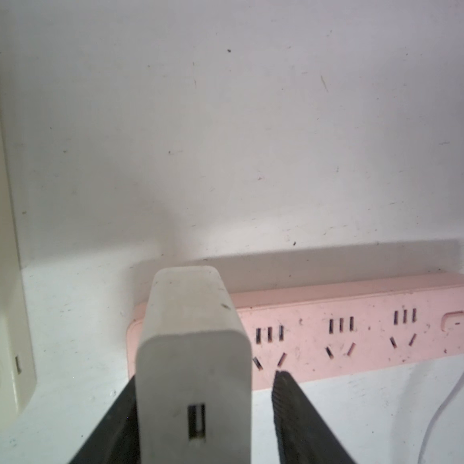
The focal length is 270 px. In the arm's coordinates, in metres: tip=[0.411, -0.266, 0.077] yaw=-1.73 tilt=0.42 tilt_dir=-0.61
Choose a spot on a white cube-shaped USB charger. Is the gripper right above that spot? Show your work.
White cube-shaped USB charger: at (193, 353)
Spot straight below the gripper: (214, 386)
Gap right in the picture ≈ -0.010 m
Gap up in the picture ≈ 0.024 m
Picture right, in the arm's axes = (cos(yaw), sin(yaw)) = (cos(-1.73), sin(-1.73)) = (-0.159, -0.987)
Picture up, in the arm's axes = (-sin(yaw), cos(yaw)) = (0.987, -0.159)
Move = gap right × picture right + gap up × picture up = -0.010 × (-0.159, -0.987) + 0.024 × (0.987, -0.159) = (0.025, 0.006) m
Goal = tip + move = (0.411, -0.266) + (0.025, 0.006) = (0.436, -0.260) m
Length of the move = √(0.025² + 0.006²) = 0.026 m
Lined up (within 0.02 m)? 0.026 ≥ 0.02, so no
